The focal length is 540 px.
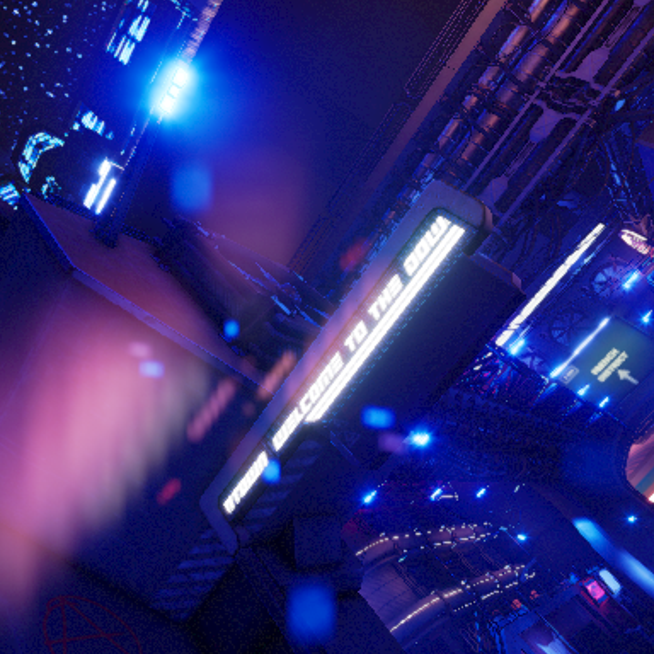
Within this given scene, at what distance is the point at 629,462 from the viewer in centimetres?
7117

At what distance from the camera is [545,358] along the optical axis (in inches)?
2248

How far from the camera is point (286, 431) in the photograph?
7.04m

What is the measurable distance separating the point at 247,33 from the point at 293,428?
3020 inches

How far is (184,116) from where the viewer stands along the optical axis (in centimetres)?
7668

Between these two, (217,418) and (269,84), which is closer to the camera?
(217,418)

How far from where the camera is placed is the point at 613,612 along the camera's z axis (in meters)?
36.2

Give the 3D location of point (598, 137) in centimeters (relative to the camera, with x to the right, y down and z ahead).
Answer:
(939, -653, 2198)

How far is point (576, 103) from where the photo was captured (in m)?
22.2

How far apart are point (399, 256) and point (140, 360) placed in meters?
4.38

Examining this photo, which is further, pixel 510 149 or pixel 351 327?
pixel 510 149

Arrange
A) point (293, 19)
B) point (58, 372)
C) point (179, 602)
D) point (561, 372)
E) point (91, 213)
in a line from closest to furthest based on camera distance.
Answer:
point (58, 372), point (179, 602), point (91, 213), point (561, 372), point (293, 19)

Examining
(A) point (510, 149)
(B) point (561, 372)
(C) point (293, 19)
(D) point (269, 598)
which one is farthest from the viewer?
(C) point (293, 19)

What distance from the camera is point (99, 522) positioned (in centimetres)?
909

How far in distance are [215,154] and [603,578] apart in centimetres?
6459

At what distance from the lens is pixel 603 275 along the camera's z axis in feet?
185

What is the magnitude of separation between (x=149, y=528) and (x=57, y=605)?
1981 millimetres

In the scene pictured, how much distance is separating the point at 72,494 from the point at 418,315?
22.4 feet

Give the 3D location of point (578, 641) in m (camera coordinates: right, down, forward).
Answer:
(11.91, 15.24, 26.63)

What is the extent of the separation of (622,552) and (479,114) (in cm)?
3498

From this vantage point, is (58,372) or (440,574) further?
(440,574)

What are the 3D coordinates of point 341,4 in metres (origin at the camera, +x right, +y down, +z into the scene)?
(1.01, -40.39, 75.62)

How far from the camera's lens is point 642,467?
2904 inches
